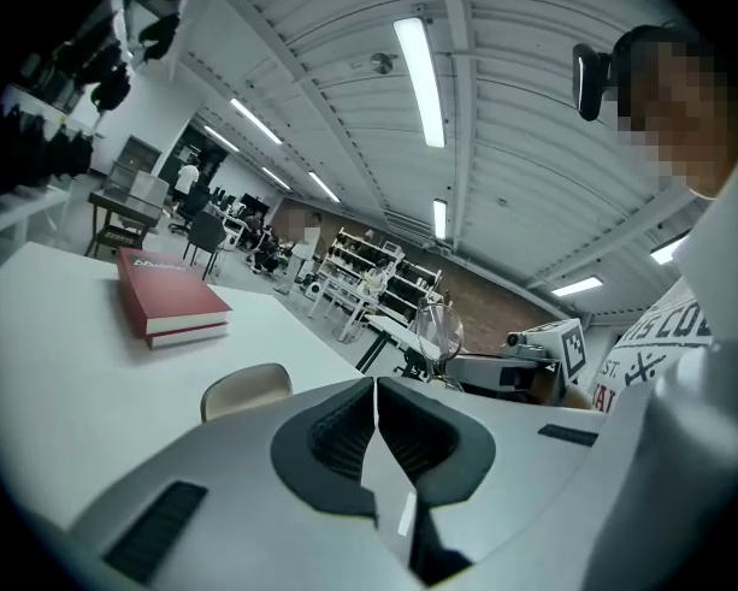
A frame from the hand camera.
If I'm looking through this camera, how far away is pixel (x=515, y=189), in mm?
about 1670 mm

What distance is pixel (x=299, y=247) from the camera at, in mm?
about 3117 mm

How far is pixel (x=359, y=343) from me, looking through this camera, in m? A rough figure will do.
about 2.90 m

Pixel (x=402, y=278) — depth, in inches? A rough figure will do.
about 162 in

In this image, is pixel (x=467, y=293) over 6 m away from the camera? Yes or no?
no

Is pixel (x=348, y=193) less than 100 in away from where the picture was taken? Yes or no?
no

